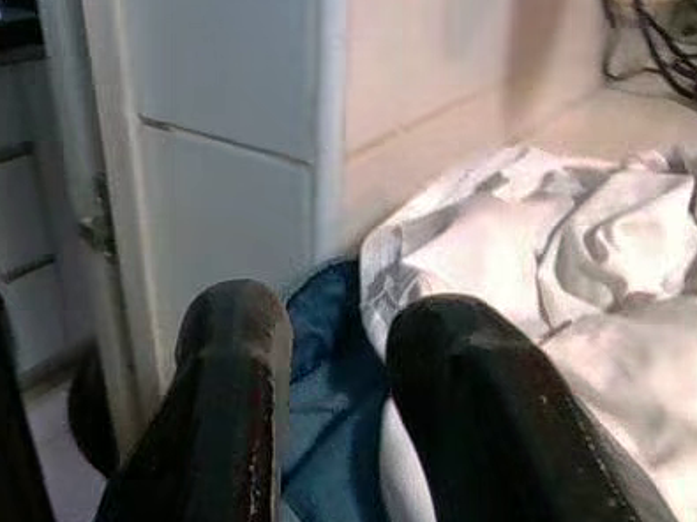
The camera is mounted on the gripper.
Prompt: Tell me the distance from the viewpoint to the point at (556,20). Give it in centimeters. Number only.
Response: 49.8

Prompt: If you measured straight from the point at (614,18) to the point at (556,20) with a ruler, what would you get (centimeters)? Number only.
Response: 10.5

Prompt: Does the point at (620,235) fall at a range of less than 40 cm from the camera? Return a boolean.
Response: true

